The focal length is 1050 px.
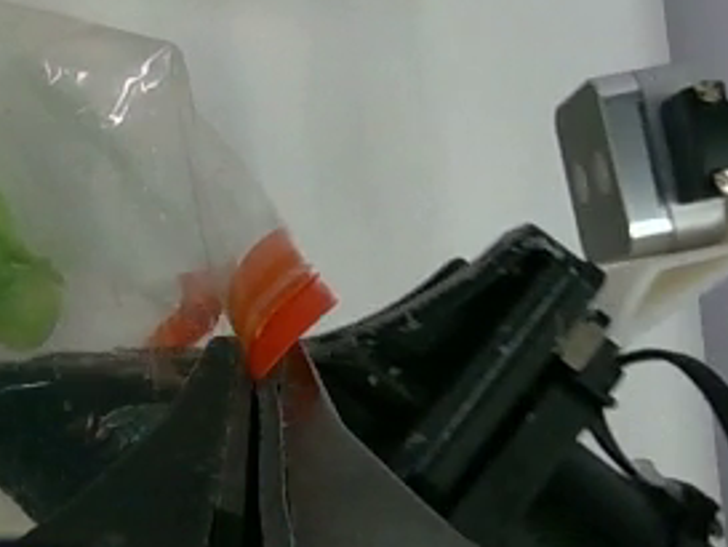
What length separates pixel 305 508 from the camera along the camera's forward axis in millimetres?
89

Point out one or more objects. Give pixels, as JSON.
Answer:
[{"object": "zip-top bag", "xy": [9, 137]}]

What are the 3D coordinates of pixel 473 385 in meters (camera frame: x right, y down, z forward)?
(0.018, 0.019, 0.186)

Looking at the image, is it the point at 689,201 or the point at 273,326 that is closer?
the point at 273,326

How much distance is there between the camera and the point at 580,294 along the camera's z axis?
0.626 ft

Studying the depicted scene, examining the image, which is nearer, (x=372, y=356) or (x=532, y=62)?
(x=372, y=356)

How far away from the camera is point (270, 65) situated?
0.41 meters

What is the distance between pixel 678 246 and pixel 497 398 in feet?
0.21

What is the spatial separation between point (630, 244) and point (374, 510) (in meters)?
0.15

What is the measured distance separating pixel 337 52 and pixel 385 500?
37.3 cm

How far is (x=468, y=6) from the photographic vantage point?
0.54 metres

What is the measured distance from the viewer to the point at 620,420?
62.1 centimetres

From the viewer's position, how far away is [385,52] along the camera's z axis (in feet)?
1.55

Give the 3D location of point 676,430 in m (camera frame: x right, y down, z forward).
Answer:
(0.193, 0.098, 0.681)

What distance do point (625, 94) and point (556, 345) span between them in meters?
0.07

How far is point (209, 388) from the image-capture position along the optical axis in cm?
12.1

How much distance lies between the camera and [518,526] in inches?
8.14

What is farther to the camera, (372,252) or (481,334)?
(372,252)
